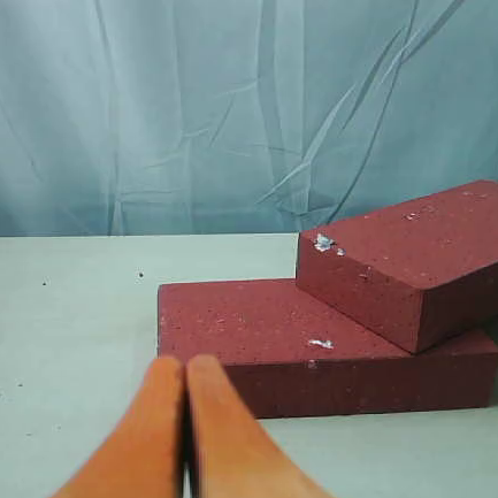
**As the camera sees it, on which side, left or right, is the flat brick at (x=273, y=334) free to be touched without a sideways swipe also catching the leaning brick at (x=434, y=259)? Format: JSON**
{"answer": "left"}

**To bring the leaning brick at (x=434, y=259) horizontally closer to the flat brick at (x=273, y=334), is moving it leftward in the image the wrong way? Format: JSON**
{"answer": "no"}

